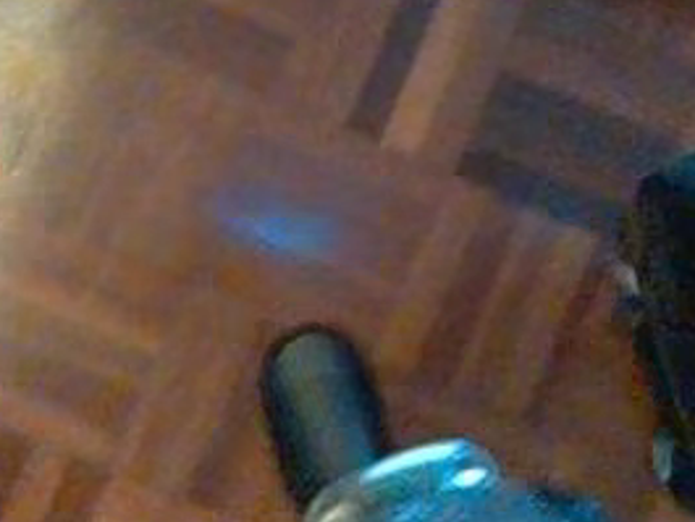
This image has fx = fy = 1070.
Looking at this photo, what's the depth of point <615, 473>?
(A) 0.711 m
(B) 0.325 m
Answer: A
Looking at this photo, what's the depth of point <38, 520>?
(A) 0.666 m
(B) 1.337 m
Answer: A
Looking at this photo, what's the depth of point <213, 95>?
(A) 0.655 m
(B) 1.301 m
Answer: A
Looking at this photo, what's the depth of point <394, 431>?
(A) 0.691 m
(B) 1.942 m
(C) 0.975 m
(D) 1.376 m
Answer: A
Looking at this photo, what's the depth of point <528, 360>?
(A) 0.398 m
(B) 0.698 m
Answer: B
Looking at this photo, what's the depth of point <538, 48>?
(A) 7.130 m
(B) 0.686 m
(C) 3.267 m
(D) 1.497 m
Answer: B
